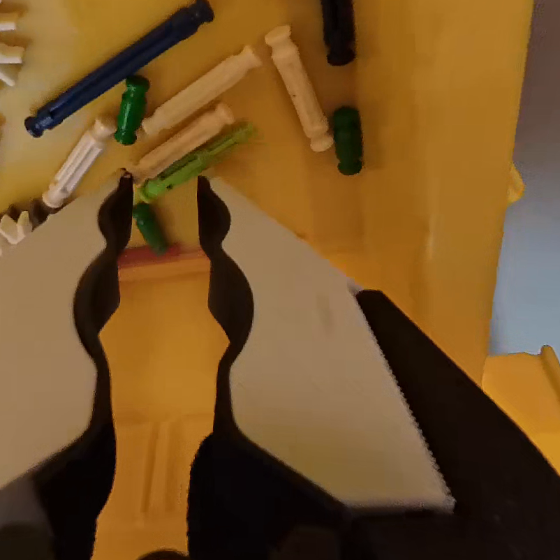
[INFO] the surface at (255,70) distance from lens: 0.133 metres
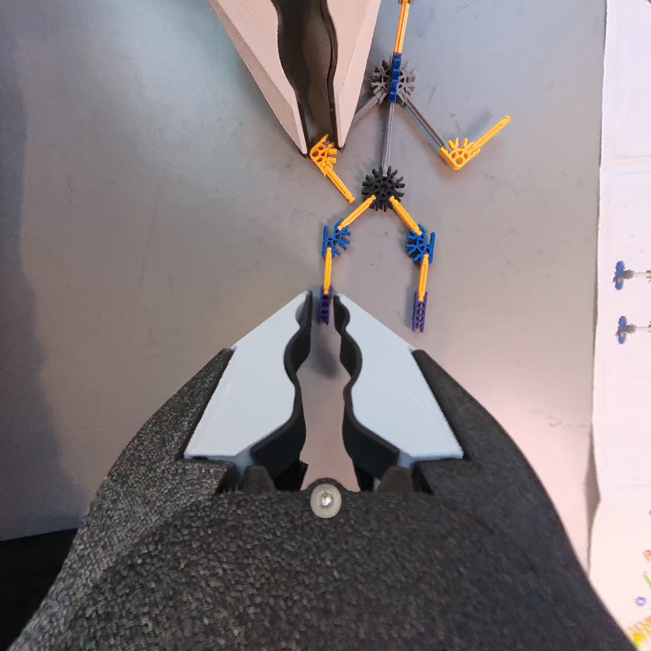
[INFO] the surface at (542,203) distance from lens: 0.150 metres
